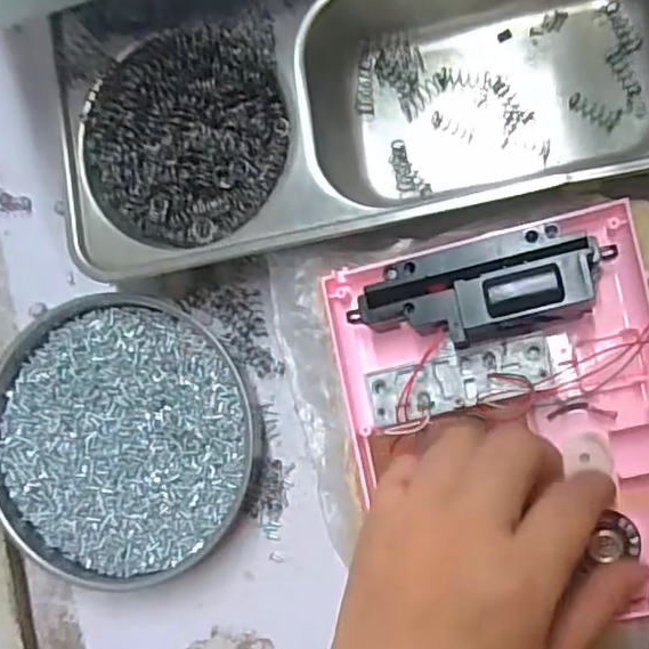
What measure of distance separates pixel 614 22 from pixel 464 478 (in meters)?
0.218

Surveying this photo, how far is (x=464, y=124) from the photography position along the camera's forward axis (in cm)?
31.8

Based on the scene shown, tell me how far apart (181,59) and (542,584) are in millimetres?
270

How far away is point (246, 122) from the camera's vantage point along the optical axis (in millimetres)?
320

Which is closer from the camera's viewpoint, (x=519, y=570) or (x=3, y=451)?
(x=519, y=570)

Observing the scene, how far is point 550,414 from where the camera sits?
27.1cm

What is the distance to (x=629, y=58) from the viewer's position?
0.970 feet

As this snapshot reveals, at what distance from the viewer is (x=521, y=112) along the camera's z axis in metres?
0.311

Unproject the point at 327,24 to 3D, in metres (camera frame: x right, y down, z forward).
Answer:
(0.005, -0.129, 0.320)

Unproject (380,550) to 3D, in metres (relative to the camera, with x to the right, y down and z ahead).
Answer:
(0.020, 0.080, 0.227)

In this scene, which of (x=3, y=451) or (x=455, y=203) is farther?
(x=3, y=451)

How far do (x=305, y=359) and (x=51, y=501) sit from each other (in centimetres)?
15.1

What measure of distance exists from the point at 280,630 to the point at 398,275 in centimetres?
18.3

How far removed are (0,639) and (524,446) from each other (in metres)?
0.293

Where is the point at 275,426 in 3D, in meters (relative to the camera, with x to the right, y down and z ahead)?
(-0.022, 0.051, 0.334)

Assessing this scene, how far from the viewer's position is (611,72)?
29.8 centimetres

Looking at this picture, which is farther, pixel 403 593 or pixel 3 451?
pixel 3 451

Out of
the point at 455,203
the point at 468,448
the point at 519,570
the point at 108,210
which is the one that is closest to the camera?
the point at 519,570

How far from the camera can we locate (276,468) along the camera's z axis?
12.97 inches

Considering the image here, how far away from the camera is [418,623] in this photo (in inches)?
7.98

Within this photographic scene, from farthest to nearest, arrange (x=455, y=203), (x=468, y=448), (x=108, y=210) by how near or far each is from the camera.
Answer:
(x=108, y=210) > (x=455, y=203) > (x=468, y=448)

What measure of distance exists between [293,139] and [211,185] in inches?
1.64

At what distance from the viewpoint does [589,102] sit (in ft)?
0.981
